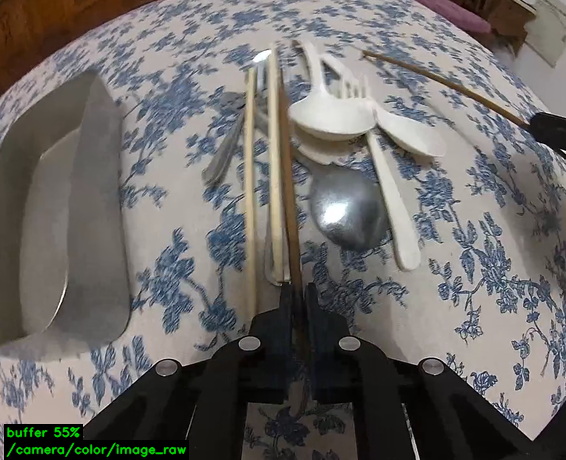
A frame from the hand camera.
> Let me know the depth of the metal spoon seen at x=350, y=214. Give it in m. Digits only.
0.145
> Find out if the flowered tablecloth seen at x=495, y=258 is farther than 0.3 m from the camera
No.
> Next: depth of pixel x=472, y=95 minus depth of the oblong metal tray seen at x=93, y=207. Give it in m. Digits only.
0.036
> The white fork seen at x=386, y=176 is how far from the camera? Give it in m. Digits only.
0.151
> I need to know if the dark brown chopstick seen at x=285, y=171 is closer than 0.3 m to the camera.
Yes.
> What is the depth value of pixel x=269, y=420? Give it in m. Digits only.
0.104
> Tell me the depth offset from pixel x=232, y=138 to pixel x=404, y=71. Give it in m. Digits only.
0.037
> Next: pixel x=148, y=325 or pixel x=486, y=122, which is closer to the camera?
pixel x=148, y=325
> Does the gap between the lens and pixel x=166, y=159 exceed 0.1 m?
Yes.
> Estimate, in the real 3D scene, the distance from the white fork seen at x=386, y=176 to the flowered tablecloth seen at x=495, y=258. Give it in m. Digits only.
0.092
